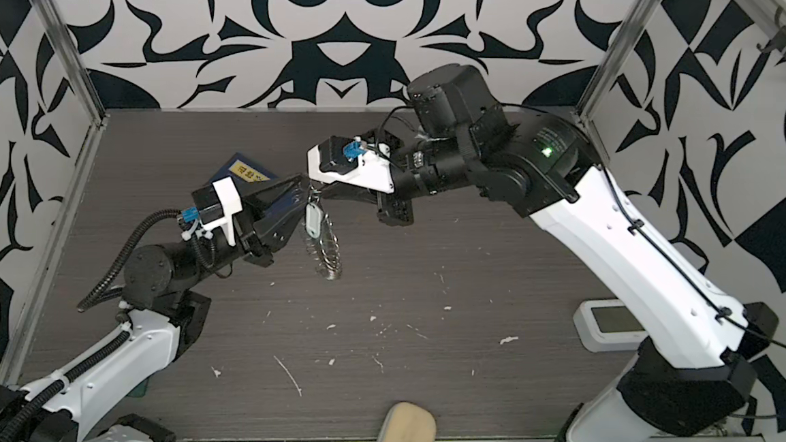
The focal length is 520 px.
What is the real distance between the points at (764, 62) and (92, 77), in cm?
126.9
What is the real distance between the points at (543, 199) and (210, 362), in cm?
64.5
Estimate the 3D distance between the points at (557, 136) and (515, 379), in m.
0.564
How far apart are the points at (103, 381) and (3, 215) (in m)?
0.587
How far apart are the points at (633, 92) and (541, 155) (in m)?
0.842
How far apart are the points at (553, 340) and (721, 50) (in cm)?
56.2
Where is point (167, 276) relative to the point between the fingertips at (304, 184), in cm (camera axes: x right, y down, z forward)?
-14.4, 9.4, -8.0
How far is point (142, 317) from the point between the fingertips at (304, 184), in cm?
24.2
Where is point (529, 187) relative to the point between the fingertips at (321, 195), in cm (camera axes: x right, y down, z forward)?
17.5, -1.7, -18.2
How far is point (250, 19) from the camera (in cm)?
108.8
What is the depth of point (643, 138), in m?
1.076
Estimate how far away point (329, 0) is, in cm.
105.8
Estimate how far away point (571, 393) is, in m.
0.828
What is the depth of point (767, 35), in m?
0.746
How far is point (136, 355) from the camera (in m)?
0.545
